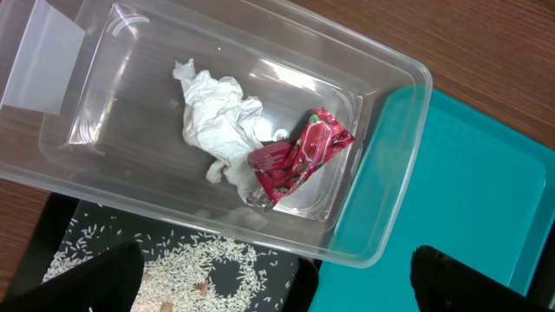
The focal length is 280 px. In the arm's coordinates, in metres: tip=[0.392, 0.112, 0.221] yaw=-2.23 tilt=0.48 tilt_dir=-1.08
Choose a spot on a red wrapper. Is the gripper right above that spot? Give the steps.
Red wrapper: pixel (286, 161)
Where the gripper would land: (237, 185)
Error right in the image: about 0.048 m
Error up in the image: about 0.025 m
Image right, in the arm's axes = (cos(yaw), sin(yaw)) = (cos(-2.23), sin(-2.23)) = (-0.612, -0.790)
Image up, in the arm's axes = (-sin(yaw), cos(yaw)) = (0.790, -0.612)
Move = error right * image right + error up * image up = 0.048 * (-0.612, -0.790) + 0.025 * (0.790, -0.612) = (-0.010, -0.053) m
New position = tip + move = (0.392, 0.112) + (-0.010, -0.053) = (0.382, 0.059) m
Distance to move = sqrt((-0.010)^2 + (-0.053)^2) = 0.054 m
Lined up (within 0.02 m)? 0.054 >= 0.02, so no
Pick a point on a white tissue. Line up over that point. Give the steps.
White tissue: pixel (220, 116)
Where the gripper would land: (237, 185)
Error right in the image: about -0.018 m
Error up in the image: about 0.067 m
Image right, in the arm's axes = (cos(yaw), sin(yaw)) = (cos(-2.23), sin(-2.23)) = (-0.612, -0.790)
Image up, in the arm's axes = (-sin(yaw), cos(yaw)) = (0.790, -0.612)
Move = error right * image right + error up * image up = -0.018 * (-0.612, -0.790) + 0.067 * (0.790, -0.612) = (0.064, -0.027) m
New position = tip + move = (0.392, 0.112) + (0.064, -0.027) = (0.456, 0.085) m
Distance to move = sqrt(0.064^2 + (-0.027)^2) = 0.069 m
Lined up to begin with (within 0.02 m)? 0.069 >= 0.02, so no
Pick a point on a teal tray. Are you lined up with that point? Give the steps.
Teal tray: pixel (477, 211)
Where the gripper would land: (237, 185)
Error right in the image: about 0.328 m
Error up in the image: about -0.047 m
Image right, in the arm's axes = (cos(yaw), sin(yaw)) = (cos(-2.23), sin(-2.23)) = (-0.612, -0.790)
Image up, in the arm's axes = (-sin(yaw), cos(yaw)) = (0.790, -0.612)
Move = error right * image right + error up * image up = 0.328 * (-0.612, -0.790) + (-0.047) * (0.790, -0.612) = (-0.238, -0.230) m
New position = tip + move = (0.392, 0.112) + (-0.238, -0.230) = (0.154, -0.118) m
Distance to move = sqrt((-0.238)^2 + (-0.230)^2) = 0.331 m
Lined up (within 0.02 m)? 0.331 >= 0.02, so no
